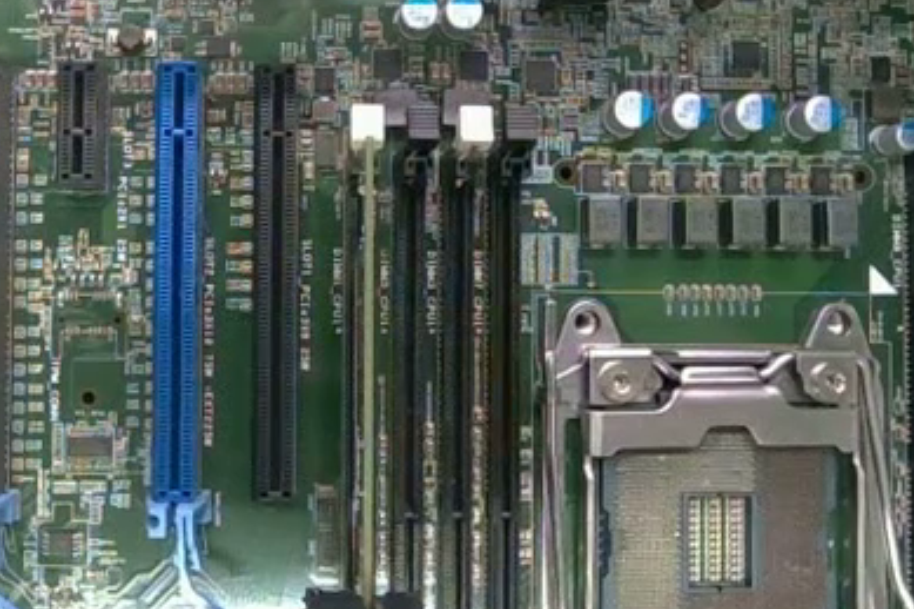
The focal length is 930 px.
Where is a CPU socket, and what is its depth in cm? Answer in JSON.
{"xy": [724, 586], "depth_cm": 19.9}
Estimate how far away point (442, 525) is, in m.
0.199
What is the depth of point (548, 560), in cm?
19.9
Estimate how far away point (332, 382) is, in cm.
20.1
